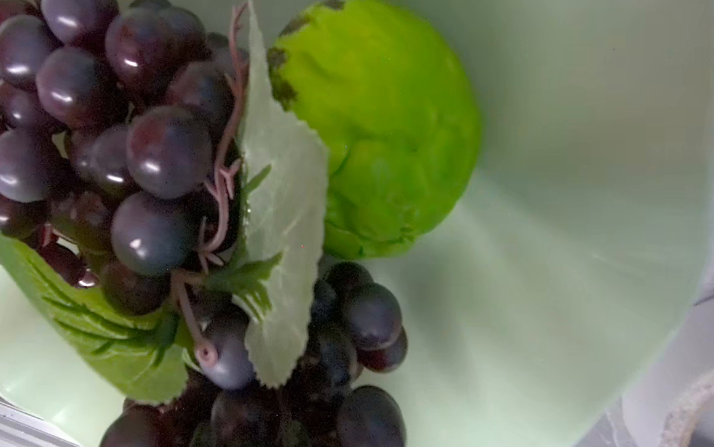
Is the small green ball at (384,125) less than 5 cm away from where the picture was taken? No.
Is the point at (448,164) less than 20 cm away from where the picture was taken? Yes.
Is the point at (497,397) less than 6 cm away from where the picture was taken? No.
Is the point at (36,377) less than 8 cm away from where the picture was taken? No.
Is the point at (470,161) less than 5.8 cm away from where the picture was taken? No.
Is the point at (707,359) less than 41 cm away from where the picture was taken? Yes.
